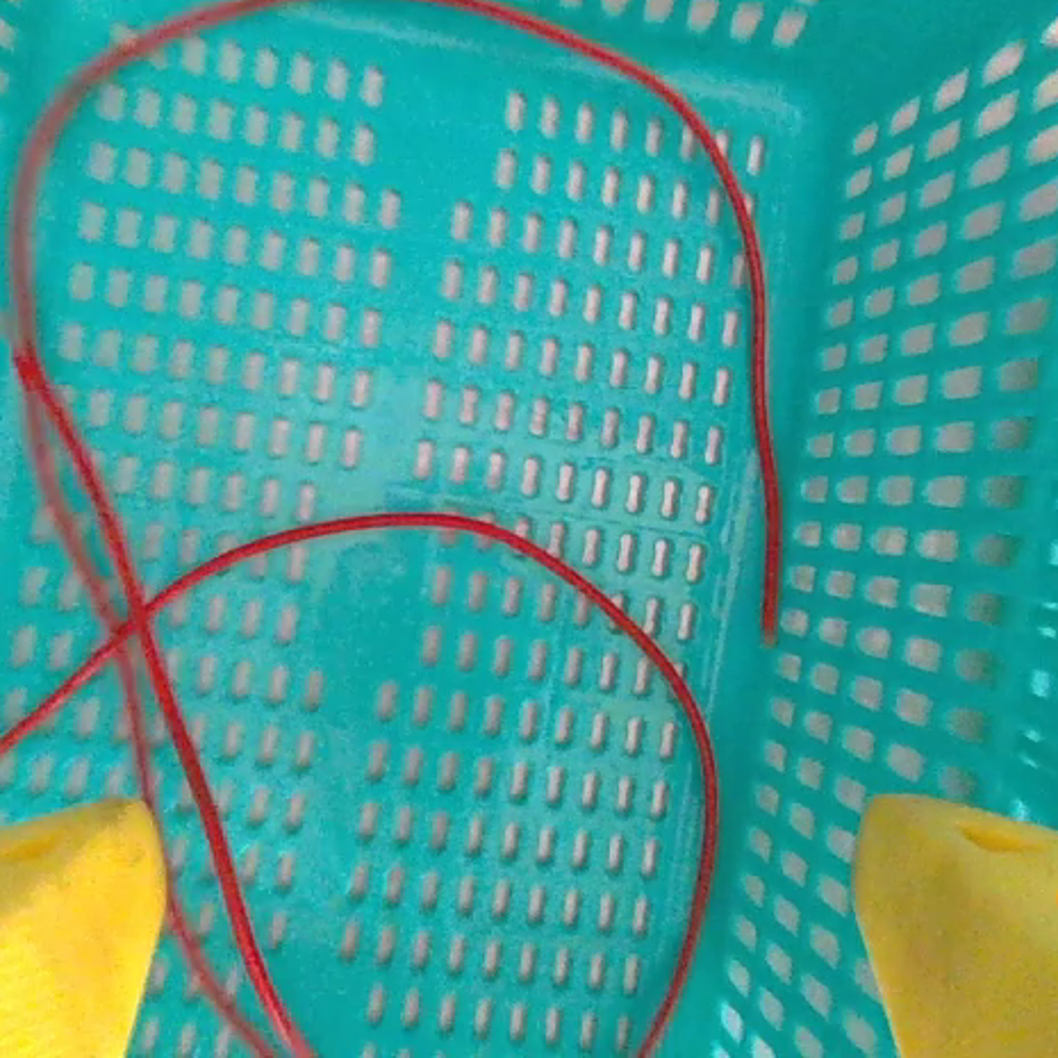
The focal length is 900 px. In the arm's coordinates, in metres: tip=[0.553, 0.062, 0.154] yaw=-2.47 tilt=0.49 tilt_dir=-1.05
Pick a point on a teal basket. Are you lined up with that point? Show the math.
Teal basket: pixel (383, 255)
Spot straight below the gripper: (465, 672)
Gap right in the picture ~ -0.019 m
Gap up in the picture ~ 0.105 m
Picture right, in the arm's axes = (cos(yaw), sin(yaw)) = (cos(-2.47), sin(-2.47)) = (-0.783, -0.622)
Picture up, in the arm's axes = (-sin(yaw), cos(yaw)) = (0.622, -0.783)
Move = gap right * picture right + gap up * picture up = -0.019 * (-0.783, -0.622) + 0.105 * (0.622, -0.783) = (0.080, -0.070) m
New position = tip + move = (0.553, 0.062) + (0.080, -0.070) = (0.633, -0.008) m
Length of the move = sqrt(0.080**2 + (-0.070)**2) = 0.106 m
Lined up (within 0.02 m)? 0.106 >= 0.02, so no
